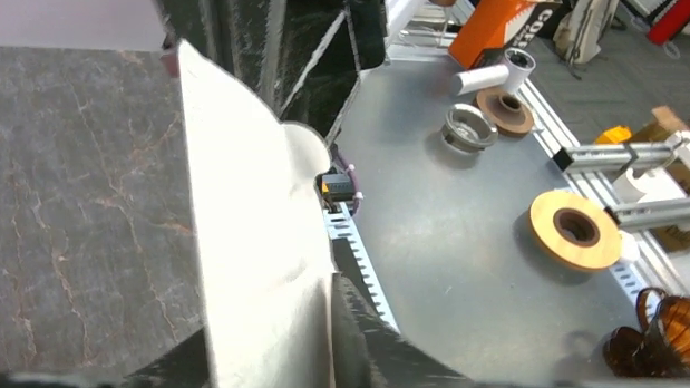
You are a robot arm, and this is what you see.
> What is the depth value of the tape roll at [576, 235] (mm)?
Close to 620 millimeters.
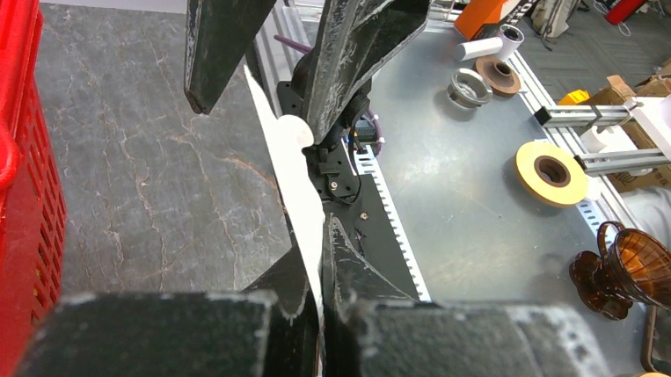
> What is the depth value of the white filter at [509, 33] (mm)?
Close to 766 millimeters.
